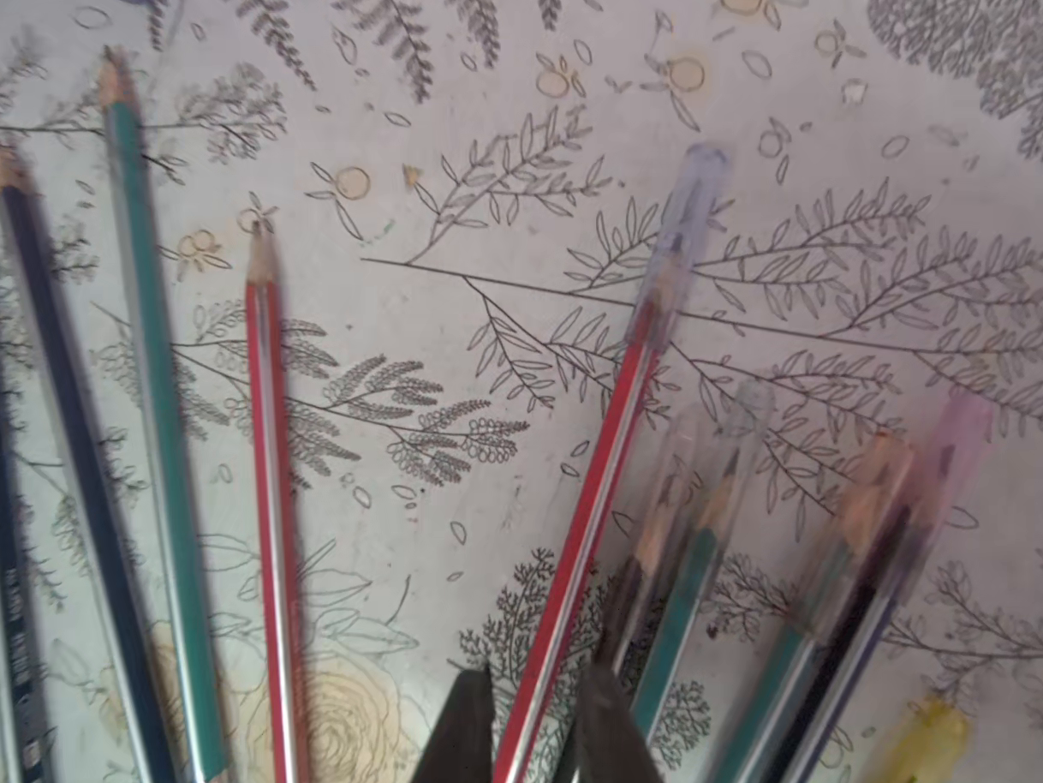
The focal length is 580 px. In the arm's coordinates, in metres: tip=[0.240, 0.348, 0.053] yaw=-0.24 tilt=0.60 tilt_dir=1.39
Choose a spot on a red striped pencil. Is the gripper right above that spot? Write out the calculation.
Red striped pencil: pixel (601, 445)
Spot straight below the gripper: (541, 639)
Offset right in the image: about 0.015 m
Offset up in the image: about 0.042 m
Image right, in the arm's axes = (cos(yaw), sin(yaw)) = (cos(-0.24), sin(-0.24)) = (0.971, -0.238)
Image up, in the arm's axes = (-sin(yaw), cos(yaw)) = (0.238, 0.971)
Move = offset right * image right + offset up * image up = 0.015 * (0.971, -0.238) + 0.042 * (0.238, 0.971) = (0.025, 0.037) m
Target = tip + move = (0.240, 0.348) + (0.025, 0.037) = (0.265, 0.385) m
Distance to move = sqrt(0.025^2 + 0.037^2) = 0.045 m
Lined up (within 0.02 m)? 0.045 >= 0.02, so no
